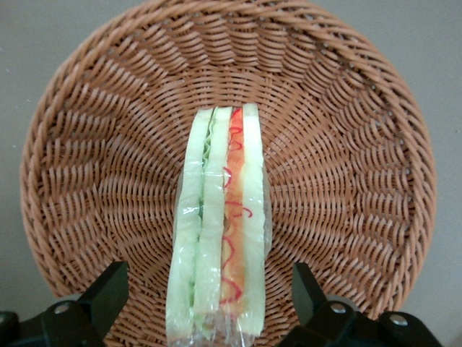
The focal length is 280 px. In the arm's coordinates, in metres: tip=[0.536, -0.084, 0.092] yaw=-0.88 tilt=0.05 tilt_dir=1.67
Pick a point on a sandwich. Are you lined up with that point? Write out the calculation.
Sandwich: pixel (220, 224)
Spot straight below the gripper: (212, 267)
Error right in the picture ≈ 0.006 m
Error up in the picture ≈ 0.028 m
Picture right, in the arm's axes = (cos(yaw), sin(yaw)) = (cos(-0.88), sin(-0.88)) = (0.637, -0.771)
Picture up, in the arm's axes = (-sin(yaw), cos(yaw)) = (0.771, 0.637)
Move = error right × picture right + error up × picture up = 0.006 × (0.637, -0.771) + 0.028 × (0.771, 0.637) = (0.025, 0.013) m
New position = tip + move = (0.536, -0.084) + (0.025, 0.013) = (0.561, -0.071) m
Length of the move = √(0.025² + 0.013²) = 0.028 m
Lined up (within 0.02 m)? 0.028 ≥ 0.02, so no
